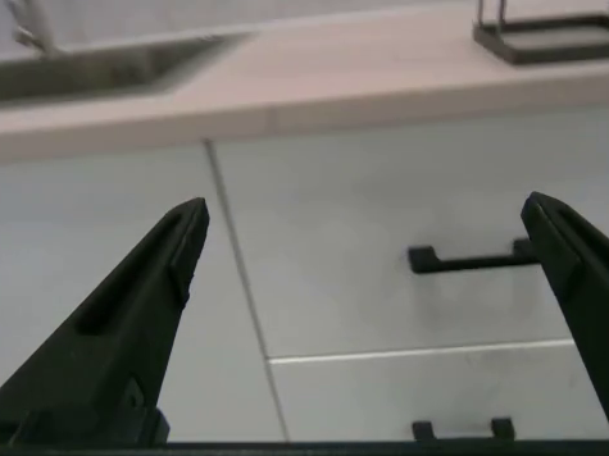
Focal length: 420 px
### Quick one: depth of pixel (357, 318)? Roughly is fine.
Pixel (357, 318) sits about 14 inches away.

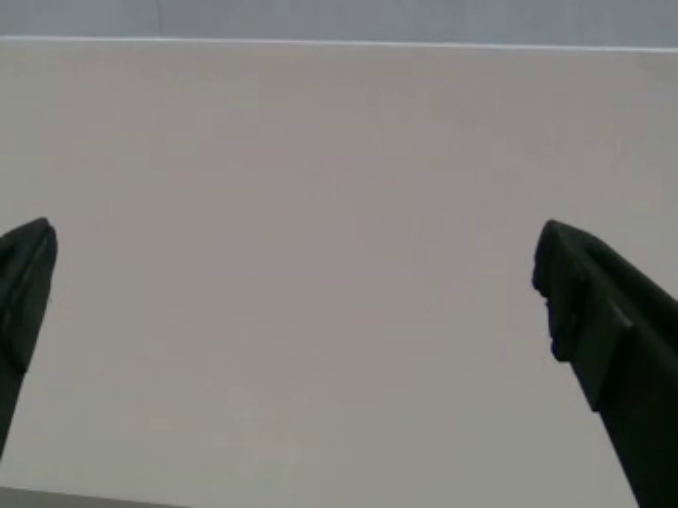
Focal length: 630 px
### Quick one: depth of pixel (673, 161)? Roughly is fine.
Pixel (673, 161) sits about 22 inches away.

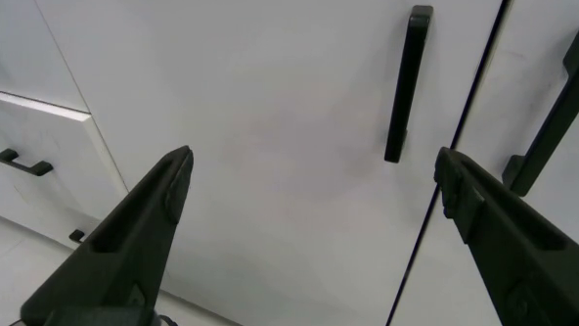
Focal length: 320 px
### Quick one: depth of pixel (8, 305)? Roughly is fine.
Pixel (8, 305) sits about 27 inches away.

